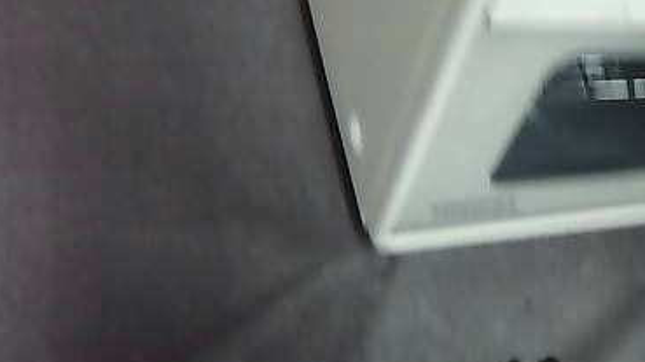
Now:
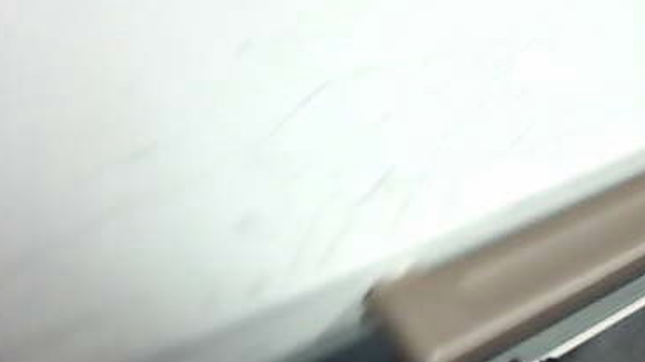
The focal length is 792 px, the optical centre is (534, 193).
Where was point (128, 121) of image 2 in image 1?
out of view
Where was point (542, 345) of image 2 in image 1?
out of view
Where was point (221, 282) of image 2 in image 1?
out of view
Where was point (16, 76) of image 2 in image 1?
out of view
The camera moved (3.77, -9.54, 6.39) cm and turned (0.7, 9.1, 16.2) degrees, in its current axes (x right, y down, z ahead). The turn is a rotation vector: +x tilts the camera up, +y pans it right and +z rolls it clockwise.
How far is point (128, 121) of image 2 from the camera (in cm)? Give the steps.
In image 1: out of view, so can't triangulate
Estimated depth ≈ 19.5 cm
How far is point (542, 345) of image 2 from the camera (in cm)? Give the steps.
In image 1: out of view, so can't triangulate
Estimated depth ≈ 37.7 cm
